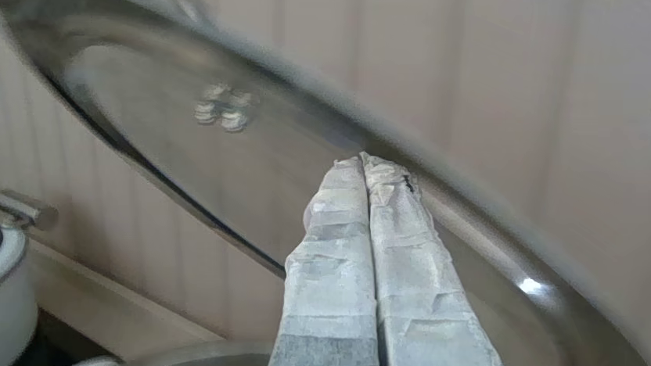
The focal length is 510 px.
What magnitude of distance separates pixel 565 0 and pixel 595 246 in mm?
152

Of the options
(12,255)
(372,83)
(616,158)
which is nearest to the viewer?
(616,158)

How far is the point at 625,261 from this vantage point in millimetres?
313

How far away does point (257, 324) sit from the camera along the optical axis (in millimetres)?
536

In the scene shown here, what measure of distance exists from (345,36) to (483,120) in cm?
12.1

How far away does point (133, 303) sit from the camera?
639 mm

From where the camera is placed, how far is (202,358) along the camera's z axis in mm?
400

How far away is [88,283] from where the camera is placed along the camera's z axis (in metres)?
0.685

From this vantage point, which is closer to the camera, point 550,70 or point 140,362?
point 550,70

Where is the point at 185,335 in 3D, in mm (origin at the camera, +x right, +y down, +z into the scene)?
(-162, 175, 582)

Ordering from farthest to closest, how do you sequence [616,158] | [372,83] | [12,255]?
[12,255], [372,83], [616,158]

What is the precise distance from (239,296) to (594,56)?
0.399 metres

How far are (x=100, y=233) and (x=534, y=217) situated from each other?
1.805 ft

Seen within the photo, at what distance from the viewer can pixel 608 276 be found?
32.0cm

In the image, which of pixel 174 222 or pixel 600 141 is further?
pixel 174 222

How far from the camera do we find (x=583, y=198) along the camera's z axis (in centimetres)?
31.7

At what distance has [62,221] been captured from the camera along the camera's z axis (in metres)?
0.719

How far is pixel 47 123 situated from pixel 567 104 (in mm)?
627

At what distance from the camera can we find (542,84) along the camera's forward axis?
0.315m

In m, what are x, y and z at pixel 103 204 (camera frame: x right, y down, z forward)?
(-0.283, 0.027, 0.646)

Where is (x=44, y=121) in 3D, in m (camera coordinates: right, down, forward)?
(-0.372, -0.081, 0.672)

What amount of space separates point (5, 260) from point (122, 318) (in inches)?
5.88
